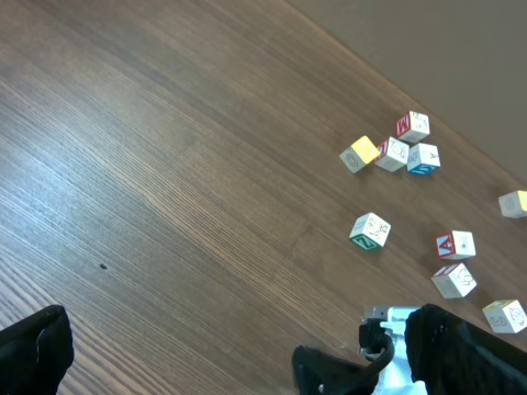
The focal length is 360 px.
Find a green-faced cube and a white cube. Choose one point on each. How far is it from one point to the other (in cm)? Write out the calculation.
Green-faced cube: pixel (372, 228), depth ≈ 40.5 cm
White cube: pixel (504, 313), depth ≈ 41.7 cm
Difference in the image plane ≈ 19.1 cm
Depth difference = 41.7 - 40.5 = 1.2 cm
Distance = √(difference in the image plane² + depth difference²) = √(19.1² + 1.2²) = 19.1 cm
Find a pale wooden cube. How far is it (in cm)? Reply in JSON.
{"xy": [516, 203], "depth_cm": 49.5}
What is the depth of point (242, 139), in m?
0.433
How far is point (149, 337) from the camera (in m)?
0.331
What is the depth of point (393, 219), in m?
0.454
